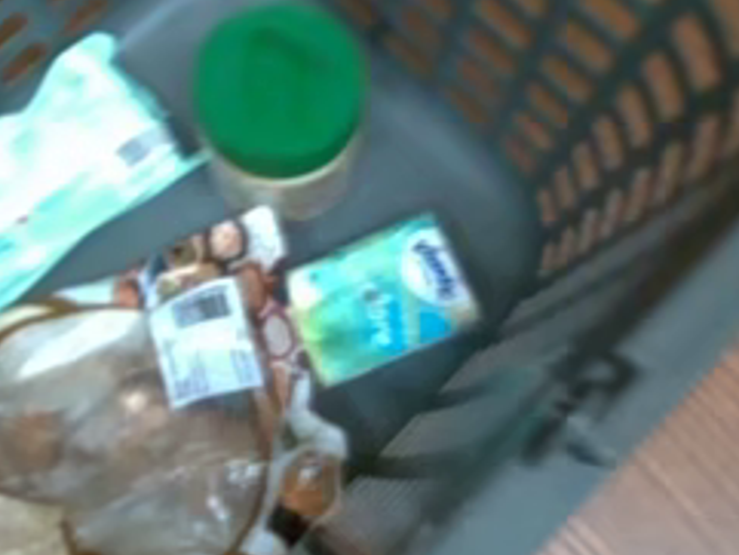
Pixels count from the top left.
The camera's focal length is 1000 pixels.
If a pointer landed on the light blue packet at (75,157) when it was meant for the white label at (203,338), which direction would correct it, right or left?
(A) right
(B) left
(A)
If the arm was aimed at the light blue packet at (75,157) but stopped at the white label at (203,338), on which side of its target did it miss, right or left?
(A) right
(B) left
(A)
